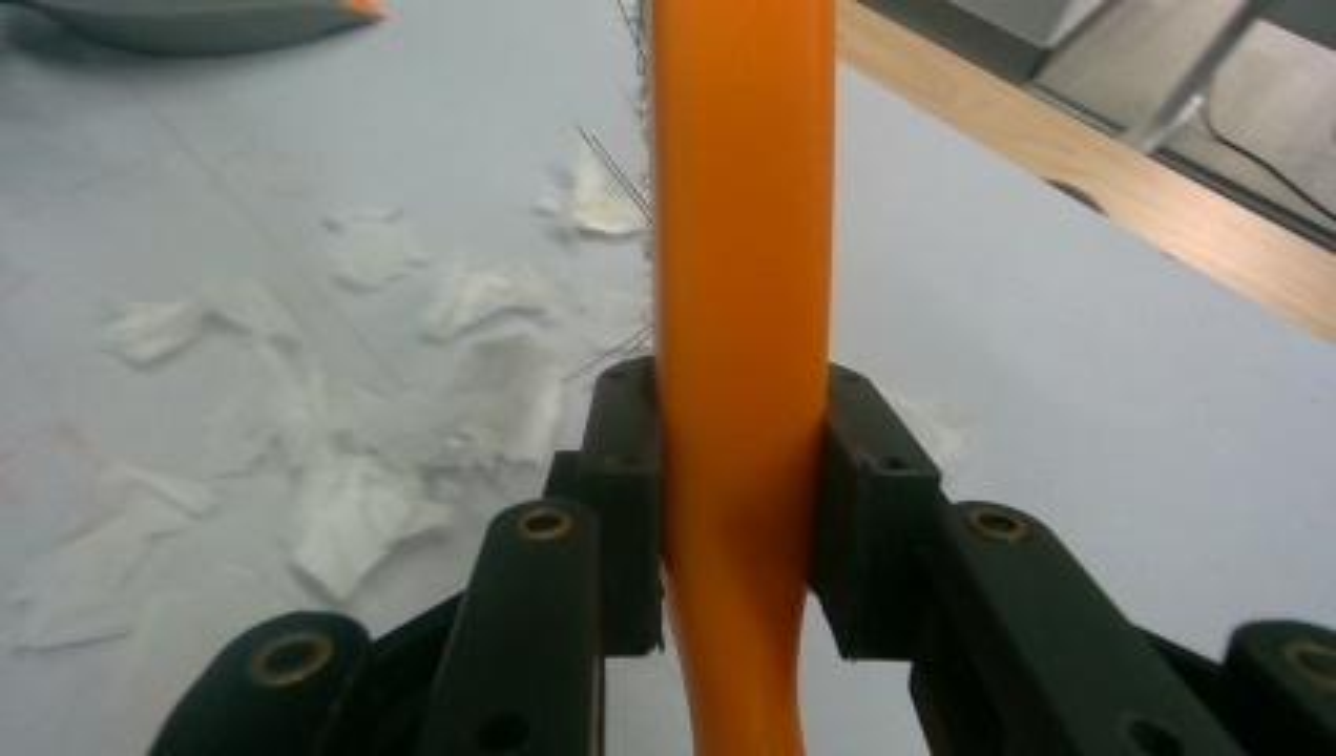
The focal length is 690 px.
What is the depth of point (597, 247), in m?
0.29
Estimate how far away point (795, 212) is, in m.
0.08
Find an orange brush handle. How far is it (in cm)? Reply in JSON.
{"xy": [745, 55], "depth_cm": 7.6}
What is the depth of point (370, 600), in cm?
20.5
